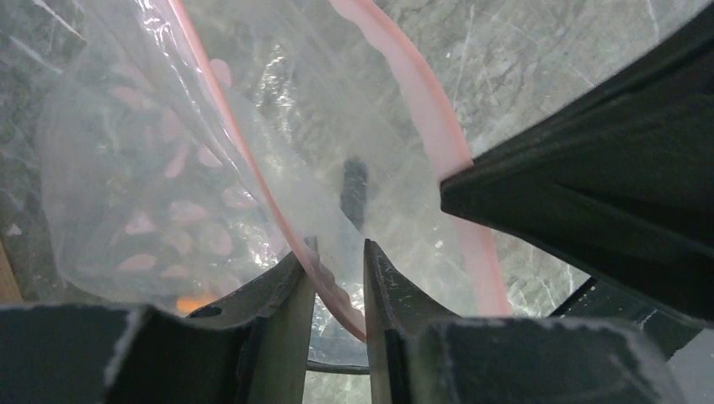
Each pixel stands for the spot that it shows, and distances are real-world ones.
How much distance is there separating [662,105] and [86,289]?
436 millimetres

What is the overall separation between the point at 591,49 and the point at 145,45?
15.57 inches

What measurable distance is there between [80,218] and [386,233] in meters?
0.288

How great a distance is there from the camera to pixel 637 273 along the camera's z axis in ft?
0.329

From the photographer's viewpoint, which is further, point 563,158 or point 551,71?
point 551,71

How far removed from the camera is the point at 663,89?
3.06 inches

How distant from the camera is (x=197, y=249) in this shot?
343mm

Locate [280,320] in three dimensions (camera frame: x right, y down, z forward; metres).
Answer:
(-0.017, 0.026, 0.080)

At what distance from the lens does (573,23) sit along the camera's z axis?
318 mm

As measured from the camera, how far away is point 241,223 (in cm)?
34.0

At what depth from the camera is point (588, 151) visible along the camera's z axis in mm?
90

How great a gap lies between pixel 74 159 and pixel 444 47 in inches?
13.76

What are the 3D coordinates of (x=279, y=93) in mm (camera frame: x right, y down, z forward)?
(-68, -99, 323)

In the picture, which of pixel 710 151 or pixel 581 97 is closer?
pixel 710 151

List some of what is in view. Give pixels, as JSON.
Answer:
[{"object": "clear crinkly plastic bag", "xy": [126, 168]}]

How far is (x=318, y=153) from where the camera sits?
331 millimetres

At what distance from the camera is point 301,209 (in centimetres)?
34.0

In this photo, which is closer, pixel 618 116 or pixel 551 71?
pixel 618 116
